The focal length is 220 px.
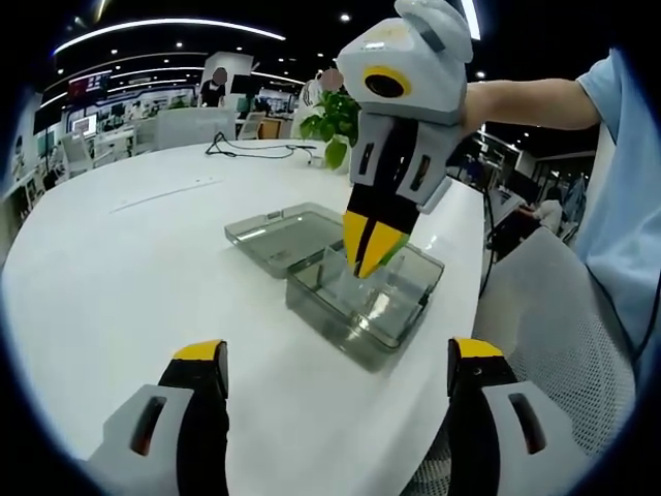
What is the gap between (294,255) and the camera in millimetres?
240

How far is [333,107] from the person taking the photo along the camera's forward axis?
63.8 cm

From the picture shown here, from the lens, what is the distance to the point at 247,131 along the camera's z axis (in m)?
2.500

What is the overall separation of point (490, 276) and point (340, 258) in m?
0.326

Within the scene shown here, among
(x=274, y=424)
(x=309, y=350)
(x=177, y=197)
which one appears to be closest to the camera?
(x=274, y=424)

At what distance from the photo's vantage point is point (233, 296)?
0.205 metres

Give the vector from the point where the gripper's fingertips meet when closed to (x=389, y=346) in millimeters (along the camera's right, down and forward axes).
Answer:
(35, 14, 27)

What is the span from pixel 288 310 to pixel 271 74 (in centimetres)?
596.7

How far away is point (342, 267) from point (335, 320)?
67 millimetres

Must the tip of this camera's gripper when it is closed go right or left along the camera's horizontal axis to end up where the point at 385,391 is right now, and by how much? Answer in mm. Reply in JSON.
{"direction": "right", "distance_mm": 39}

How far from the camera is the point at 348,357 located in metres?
0.178

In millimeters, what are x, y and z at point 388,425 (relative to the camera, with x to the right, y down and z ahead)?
(42, 142, 126)

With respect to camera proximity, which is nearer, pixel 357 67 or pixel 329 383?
pixel 357 67

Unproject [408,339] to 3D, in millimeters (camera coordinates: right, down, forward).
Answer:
(77, 99, 207)

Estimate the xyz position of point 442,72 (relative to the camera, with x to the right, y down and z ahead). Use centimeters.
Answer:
(5.6, -9.1, 7.7)

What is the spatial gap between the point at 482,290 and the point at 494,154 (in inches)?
228.61

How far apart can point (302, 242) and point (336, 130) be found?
20.04 inches

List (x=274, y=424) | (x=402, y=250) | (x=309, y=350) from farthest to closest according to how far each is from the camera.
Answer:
(x=402, y=250) > (x=309, y=350) > (x=274, y=424)

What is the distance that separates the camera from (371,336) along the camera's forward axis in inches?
5.90

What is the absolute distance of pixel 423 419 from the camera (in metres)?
0.131

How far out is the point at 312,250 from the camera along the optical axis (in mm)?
257

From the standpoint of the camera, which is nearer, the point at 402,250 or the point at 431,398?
the point at 431,398

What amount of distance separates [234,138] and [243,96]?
2.879 metres

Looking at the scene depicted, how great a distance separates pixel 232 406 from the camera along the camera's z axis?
11.5 centimetres

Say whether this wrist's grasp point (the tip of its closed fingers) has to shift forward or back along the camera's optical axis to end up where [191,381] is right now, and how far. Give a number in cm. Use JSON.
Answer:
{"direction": "back", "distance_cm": 5.9}

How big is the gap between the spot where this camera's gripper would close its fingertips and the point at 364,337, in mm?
43
